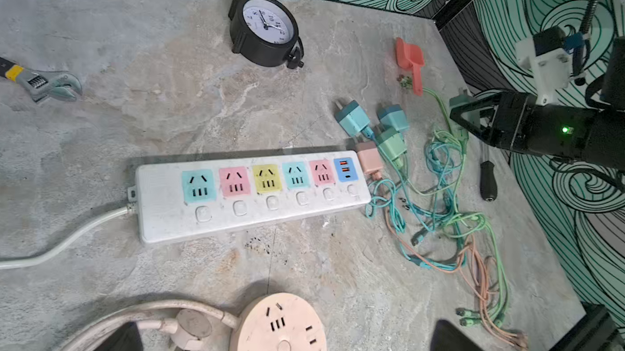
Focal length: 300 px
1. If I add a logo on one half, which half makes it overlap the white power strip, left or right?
Left.
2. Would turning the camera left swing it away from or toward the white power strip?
Toward.
